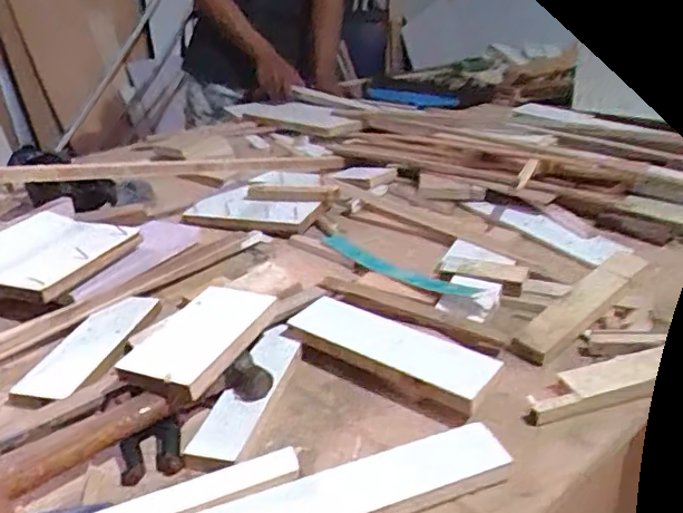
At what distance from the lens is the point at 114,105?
2738 mm

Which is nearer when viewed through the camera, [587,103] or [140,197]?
[140,197]

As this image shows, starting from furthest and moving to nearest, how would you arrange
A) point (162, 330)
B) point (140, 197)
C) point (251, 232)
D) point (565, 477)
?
1. point (140, 197)
2. point (251, 232)
3. point (162, 330)
4. point (565, 477)

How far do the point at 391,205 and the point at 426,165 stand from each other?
12.7cm

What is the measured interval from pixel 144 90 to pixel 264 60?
4.481ft

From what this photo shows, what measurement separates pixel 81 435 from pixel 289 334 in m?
0.216

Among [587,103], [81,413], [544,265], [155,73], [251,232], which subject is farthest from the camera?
[155,73]

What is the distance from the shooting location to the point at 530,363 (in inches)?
24.23

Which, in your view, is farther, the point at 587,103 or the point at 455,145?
the point at 587,103

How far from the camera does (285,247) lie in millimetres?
863

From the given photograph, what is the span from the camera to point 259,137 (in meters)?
1.306

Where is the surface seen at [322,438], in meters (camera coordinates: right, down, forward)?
(-0.016, 0.158, 0.544)

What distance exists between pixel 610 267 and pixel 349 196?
0.408 metres

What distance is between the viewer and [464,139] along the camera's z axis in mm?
1059

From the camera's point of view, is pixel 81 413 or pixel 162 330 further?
pixel 162 330

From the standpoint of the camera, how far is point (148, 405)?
530 millimetres

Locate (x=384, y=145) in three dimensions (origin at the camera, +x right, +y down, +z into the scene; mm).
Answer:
(80, -205, 1158)

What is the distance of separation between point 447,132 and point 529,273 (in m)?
0.432

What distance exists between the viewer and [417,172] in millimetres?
1036

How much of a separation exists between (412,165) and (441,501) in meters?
0.676

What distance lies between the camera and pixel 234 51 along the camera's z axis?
149.8 cm

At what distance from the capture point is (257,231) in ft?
2.909

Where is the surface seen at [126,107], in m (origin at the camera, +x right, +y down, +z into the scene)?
(-0.937, -0.648, 2.729)
